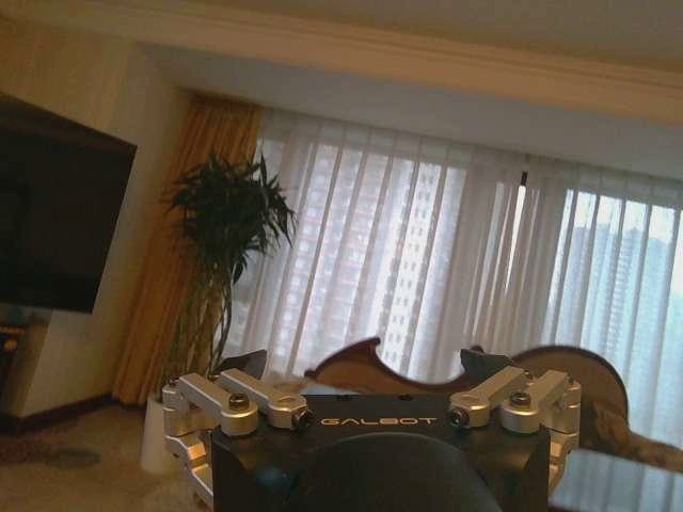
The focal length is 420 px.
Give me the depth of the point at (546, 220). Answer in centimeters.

~294.7 cm

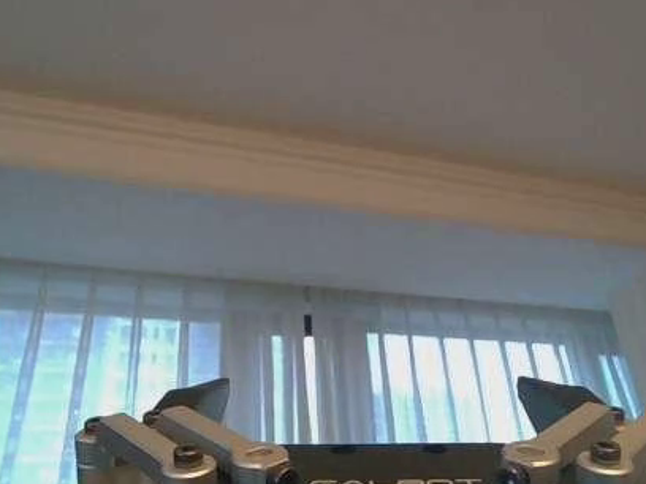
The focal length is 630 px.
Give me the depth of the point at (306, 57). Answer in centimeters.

~181.7 cm

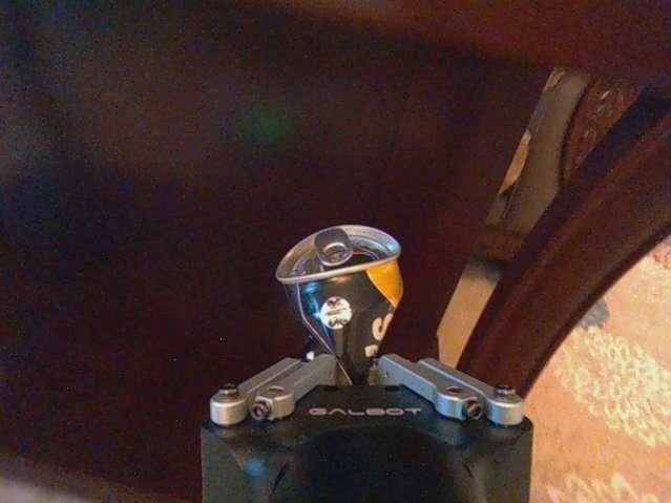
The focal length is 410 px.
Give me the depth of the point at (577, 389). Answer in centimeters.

~96.5 cm

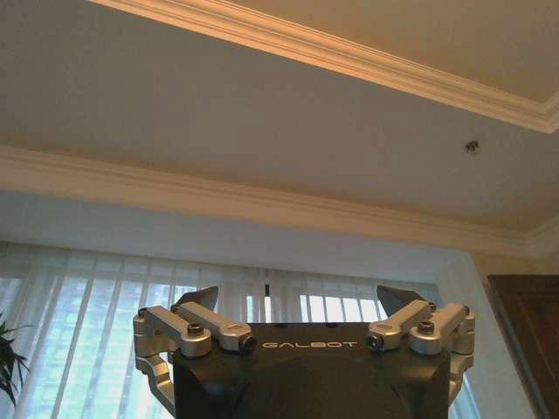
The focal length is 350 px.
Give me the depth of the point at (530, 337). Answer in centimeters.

~212.2 cm

